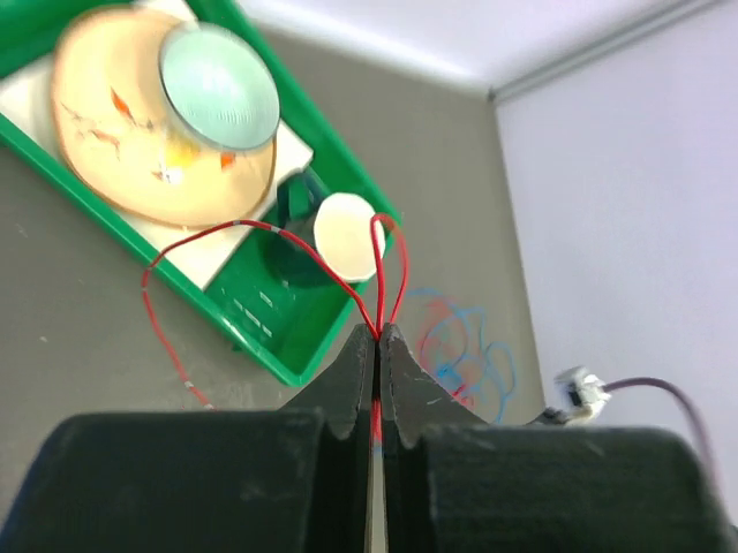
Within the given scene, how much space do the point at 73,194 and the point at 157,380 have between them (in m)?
0.173

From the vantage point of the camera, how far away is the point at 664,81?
70.7cm

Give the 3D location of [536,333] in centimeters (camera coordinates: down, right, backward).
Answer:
(10.9, 31.4, -87.2)

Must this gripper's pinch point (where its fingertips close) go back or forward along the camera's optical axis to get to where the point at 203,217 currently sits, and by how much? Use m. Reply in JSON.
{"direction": "forward", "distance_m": 0.266}

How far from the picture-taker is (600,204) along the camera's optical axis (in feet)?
2.594

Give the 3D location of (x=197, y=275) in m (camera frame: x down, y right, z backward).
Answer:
(-0.001, -0.162, -0.410)

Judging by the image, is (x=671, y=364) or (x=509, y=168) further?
(x=509, y=168)

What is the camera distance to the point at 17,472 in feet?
1.071

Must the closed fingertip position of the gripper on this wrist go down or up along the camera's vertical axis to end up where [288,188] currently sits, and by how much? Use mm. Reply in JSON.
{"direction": "up", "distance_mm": 103}

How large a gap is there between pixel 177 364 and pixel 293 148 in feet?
0.846

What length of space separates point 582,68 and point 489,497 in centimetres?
92.9

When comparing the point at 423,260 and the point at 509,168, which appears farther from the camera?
the point at 509,168

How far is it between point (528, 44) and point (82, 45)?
2.163ft

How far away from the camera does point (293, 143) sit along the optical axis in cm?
50.2

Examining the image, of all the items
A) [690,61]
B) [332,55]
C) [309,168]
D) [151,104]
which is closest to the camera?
[151,104]

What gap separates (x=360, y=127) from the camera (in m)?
0.619

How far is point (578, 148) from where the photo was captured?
2.658 ft

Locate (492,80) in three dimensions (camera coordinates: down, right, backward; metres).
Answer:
(-0.378, 0.226, -0.858)

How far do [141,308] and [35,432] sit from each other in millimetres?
119

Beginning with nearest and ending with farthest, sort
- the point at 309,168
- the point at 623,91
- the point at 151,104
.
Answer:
the point at 151,104 < the point at 309,168 < the point at 623,91

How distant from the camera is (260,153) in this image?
465 mm

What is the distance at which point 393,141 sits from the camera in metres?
0.660

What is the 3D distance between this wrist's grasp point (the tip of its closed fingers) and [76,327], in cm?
32.4

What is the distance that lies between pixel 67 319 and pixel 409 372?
364 millimetres

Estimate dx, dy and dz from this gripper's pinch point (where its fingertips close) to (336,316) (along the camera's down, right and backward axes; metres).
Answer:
(0.021, -0.041, -0.321)

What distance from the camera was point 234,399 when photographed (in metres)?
0.444

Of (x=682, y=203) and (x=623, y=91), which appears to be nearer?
(x=682, y=203)
